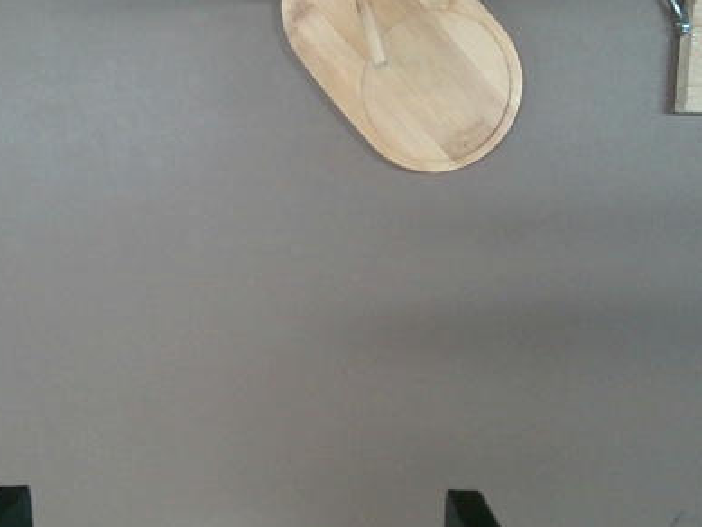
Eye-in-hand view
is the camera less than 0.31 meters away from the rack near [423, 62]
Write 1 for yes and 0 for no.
0

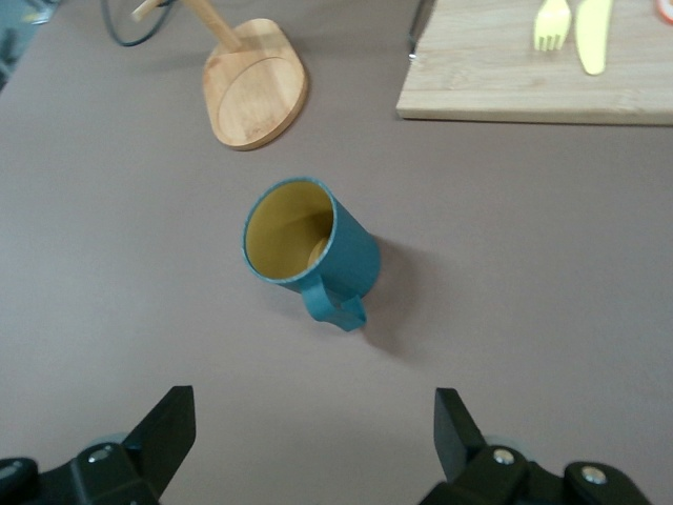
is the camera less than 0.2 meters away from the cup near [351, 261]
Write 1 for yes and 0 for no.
0

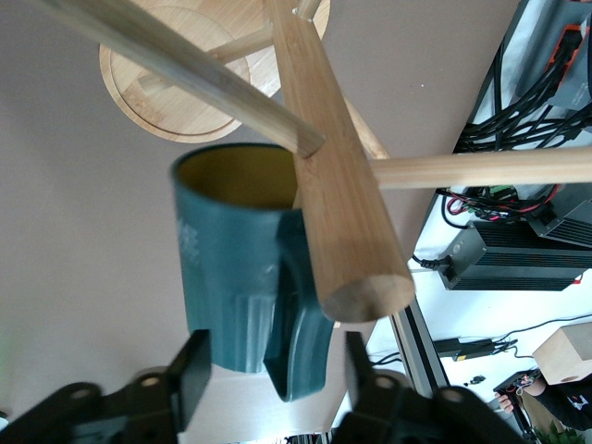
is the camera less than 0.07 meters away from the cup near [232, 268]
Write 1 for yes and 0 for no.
0

